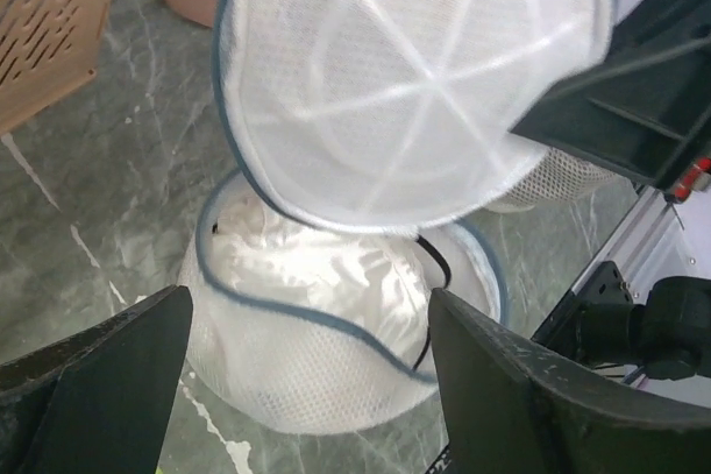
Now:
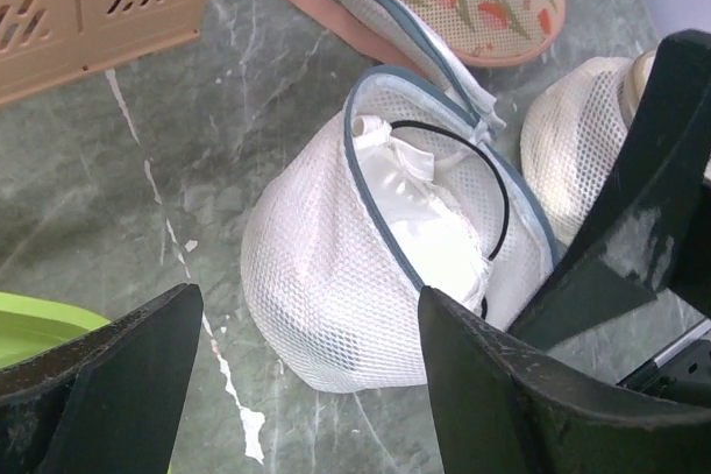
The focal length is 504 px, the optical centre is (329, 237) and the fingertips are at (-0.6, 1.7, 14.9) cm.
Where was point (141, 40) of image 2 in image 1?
[34, 97]
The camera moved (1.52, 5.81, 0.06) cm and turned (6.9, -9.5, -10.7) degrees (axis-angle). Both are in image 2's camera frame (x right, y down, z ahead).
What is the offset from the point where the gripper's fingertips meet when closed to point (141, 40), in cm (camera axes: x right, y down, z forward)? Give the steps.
Match in image 1: (34, 97)
Lens distortion: small
With the camera's turn undone = (34, 97) rotated by (-6.9, 9.5, 10.7) degrees = (165, 129)
Parallax in y = 129 − 40 = 89 px
Pixels from centre = 129 − 237 = -108 px
Depth = (focal length × move down − pixels from centre × move ahead) / parallax = (504 × 5.81 − (-108) × 0.06) / 89 = (2928.24 − (-6.48)) / 89 = 2934.72 / 89 = 33.0 cm
Right of the camera = (x − centre x) × depth / focal length = (141 − 329) × 33.0 / 504 = -12.3 cm
Down from the camera = (y − centre y) × depth / focal length = (40 − 237) × 33.0 / 504 = -12.9 cm
Offset = (right, down, depth) − fingertips = (-12.3, -12.9, 33.0) − (-0.6, 1.7, 14.9) = (-11.7, -14.6, 18.1) cm
If I closed now, would that point be between the fingertips? no
